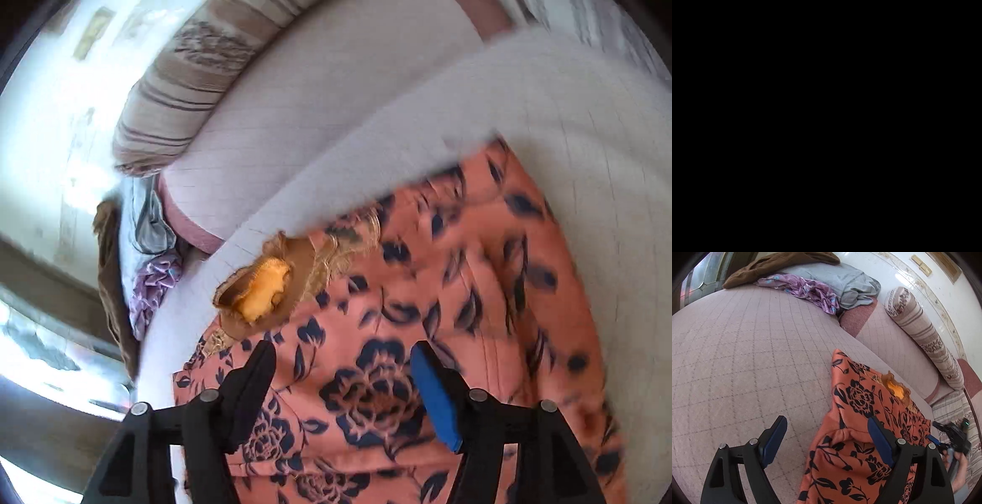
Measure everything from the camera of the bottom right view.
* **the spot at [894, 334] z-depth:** 0.451m.
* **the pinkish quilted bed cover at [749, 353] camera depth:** 0.165m.
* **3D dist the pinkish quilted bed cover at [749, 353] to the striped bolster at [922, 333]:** 0.609m.
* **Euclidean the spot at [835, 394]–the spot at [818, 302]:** 0.426m.
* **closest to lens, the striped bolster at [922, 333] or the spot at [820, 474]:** The spot at [820, 474].
